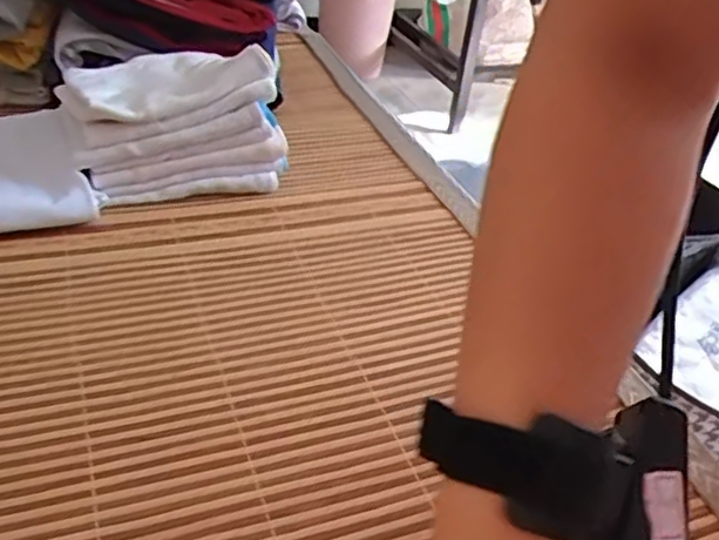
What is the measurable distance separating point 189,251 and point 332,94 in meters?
0.319

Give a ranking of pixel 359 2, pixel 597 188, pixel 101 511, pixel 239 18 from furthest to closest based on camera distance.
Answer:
pixel 359 2 > pixel 239 18 > pixel 101 511 > pixel 597 188

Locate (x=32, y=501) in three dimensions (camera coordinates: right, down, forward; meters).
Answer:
(-0.222, 0.157, 0.505)

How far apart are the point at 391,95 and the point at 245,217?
1.630 m

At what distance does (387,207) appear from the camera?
0.595 m

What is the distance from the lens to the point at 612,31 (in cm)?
24.2

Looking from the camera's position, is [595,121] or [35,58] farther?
[35,58]

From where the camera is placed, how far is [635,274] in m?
0.254

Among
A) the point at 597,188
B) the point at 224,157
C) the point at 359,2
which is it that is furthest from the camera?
the point at 359,2

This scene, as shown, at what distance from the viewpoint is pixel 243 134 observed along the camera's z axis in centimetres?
57.7

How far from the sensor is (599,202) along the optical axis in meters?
0.246

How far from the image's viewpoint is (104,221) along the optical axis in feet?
1.806

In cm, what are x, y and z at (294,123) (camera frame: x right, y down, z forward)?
(-6.3, -14.3, 72.2)

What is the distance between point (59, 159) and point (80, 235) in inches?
3.52

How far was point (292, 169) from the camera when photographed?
64.0 centimetres

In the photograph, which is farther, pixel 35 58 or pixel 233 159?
pixel 35 58

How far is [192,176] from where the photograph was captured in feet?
1.907

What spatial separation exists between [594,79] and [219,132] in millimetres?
374

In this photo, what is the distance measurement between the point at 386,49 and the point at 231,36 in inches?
62.97

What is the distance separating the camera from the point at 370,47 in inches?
85.18

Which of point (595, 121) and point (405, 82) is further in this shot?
point (405, 82)

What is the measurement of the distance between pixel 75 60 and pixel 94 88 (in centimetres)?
13.3

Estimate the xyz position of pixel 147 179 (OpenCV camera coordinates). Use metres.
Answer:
(-0.164, -0.070, 0.571)
